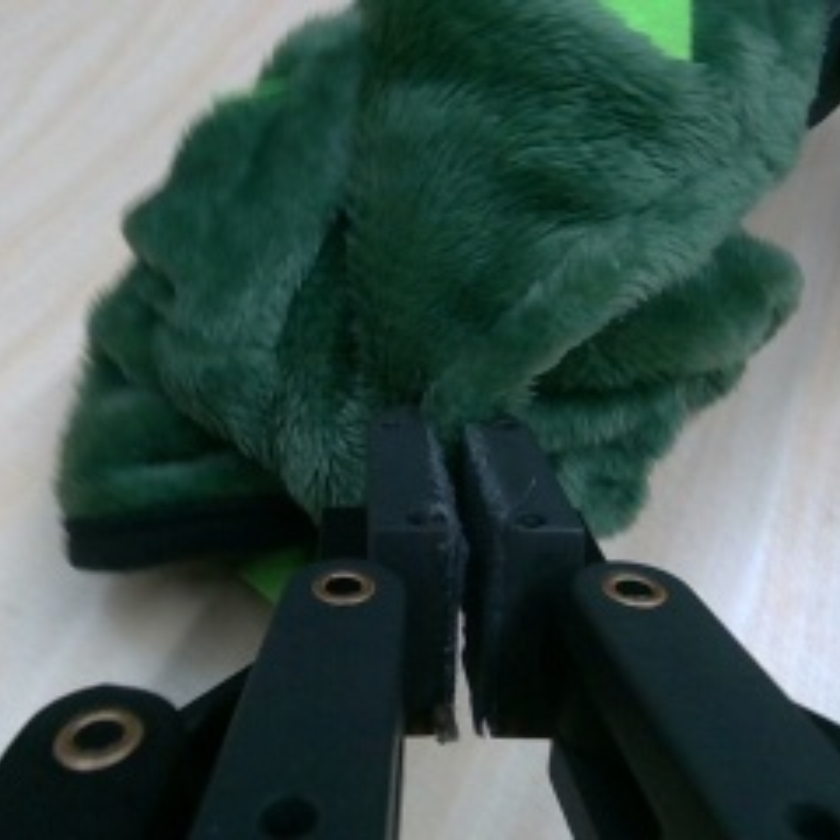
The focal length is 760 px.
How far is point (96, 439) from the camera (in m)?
0.141
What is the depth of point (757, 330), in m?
0.121
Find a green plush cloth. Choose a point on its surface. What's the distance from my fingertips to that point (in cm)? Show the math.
Where the fingertips would meet: pixel (443, 463), depth ≈ 11.2 cm
Green plush cloth: pixel (432, 236), depth ≈ 12.4 cm
Ahead = object depth − fingertip depth = 12.4 − 11.2 = 1.2 cm
Right of the fingertips ≈ -0.1 cm
Down from the fingertips ≈ -3.7 cm
Straight-line distance = √(ahead² + right² + down²) = √(1.2² + (-0.1)² + (-3.7)²) = 3.9 cm
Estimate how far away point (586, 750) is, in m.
0.073
